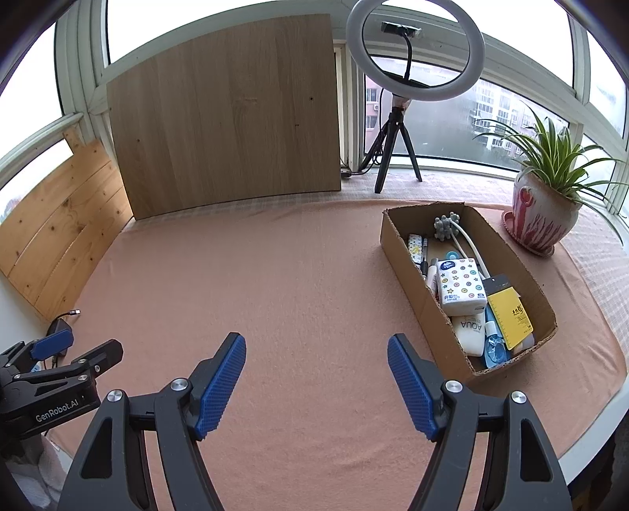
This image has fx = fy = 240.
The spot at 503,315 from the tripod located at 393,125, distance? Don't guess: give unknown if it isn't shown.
~16.2 inches
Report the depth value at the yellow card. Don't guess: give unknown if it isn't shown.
~8.8 inches
